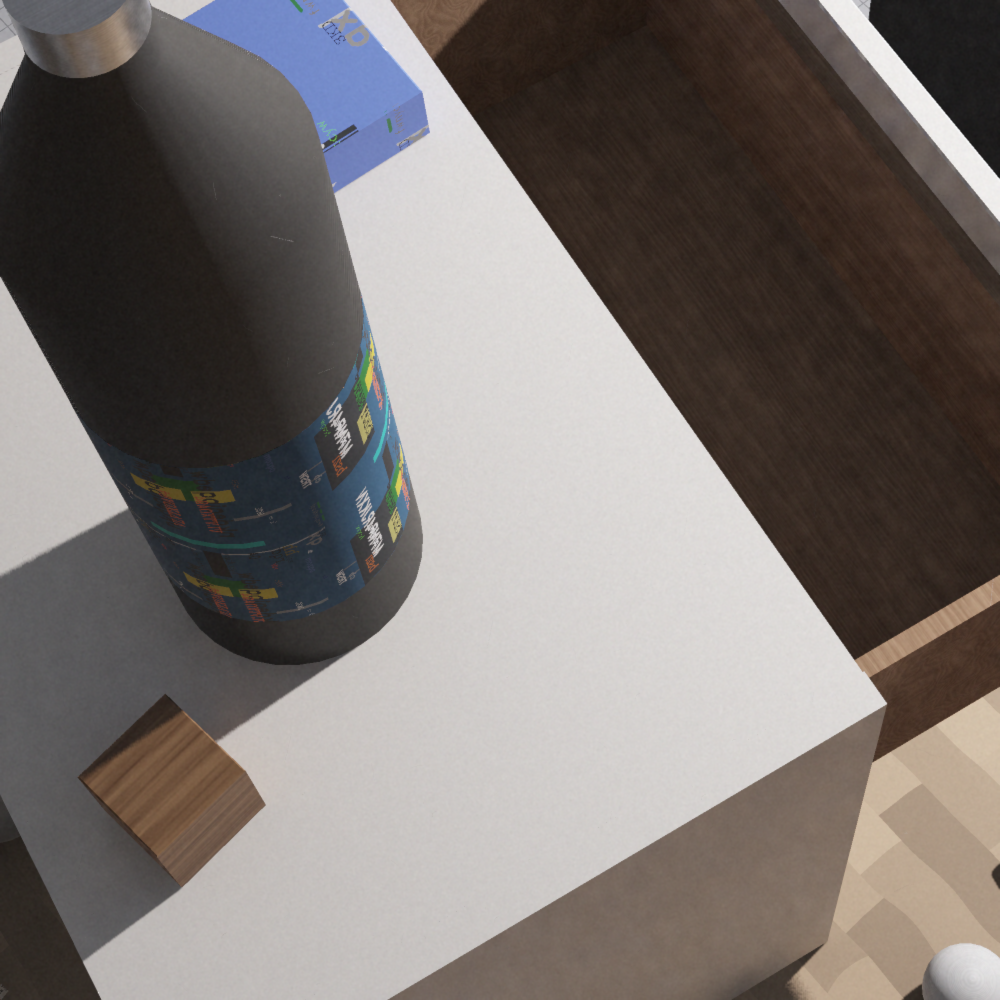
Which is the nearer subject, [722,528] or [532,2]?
[722,528]

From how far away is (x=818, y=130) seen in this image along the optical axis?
0.90 meters

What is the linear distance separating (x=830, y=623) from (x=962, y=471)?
0.09 metres

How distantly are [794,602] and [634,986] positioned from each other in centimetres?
21.5

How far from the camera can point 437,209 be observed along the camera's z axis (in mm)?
812

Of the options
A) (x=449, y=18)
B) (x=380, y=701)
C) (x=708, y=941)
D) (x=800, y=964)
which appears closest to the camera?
(x=380, y=701)

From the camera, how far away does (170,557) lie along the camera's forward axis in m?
0.68

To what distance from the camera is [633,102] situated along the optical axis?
3.320 feet

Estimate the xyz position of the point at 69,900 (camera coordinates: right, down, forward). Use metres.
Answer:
(-0.140, 0.130, 0.712)

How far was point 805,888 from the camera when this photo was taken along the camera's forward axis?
89.3 centimetres

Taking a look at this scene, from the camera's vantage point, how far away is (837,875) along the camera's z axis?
906mm

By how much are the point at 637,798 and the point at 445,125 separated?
0.27 meters

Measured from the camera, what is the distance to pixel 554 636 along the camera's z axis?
0.74 metres

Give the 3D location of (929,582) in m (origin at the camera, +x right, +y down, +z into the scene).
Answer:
(0.177, 0.034, 0.902)

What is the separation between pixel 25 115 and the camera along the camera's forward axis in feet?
1.66

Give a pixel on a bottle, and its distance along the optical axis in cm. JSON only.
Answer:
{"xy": [207, 322], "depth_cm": 53.3}

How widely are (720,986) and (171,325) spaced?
0.54 m

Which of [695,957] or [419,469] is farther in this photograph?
[695,957]
